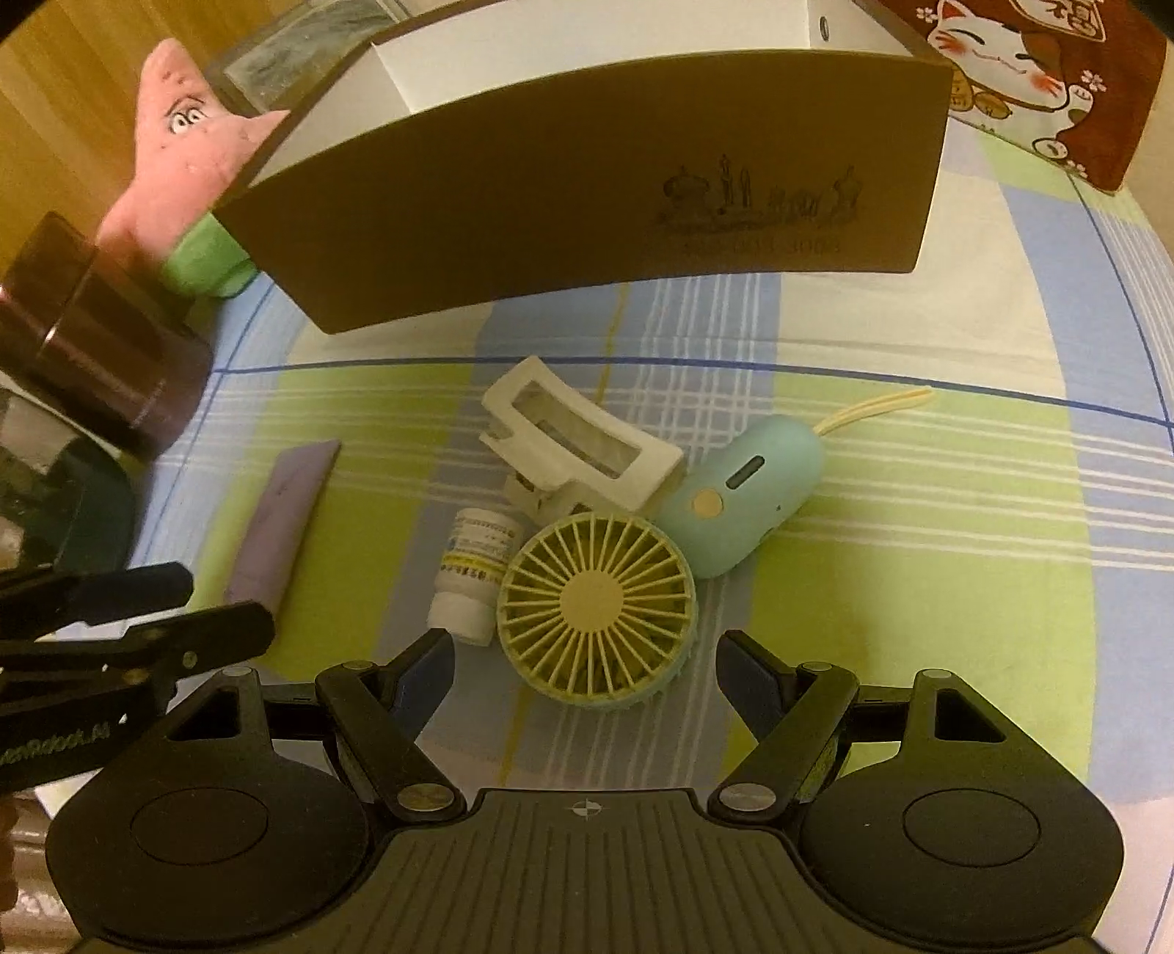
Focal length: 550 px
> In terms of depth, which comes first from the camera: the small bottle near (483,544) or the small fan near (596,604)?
the small fan
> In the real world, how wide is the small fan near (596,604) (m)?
approx. 0.063 meters
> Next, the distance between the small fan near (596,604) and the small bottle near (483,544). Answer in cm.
approx. 5.2 centimeters
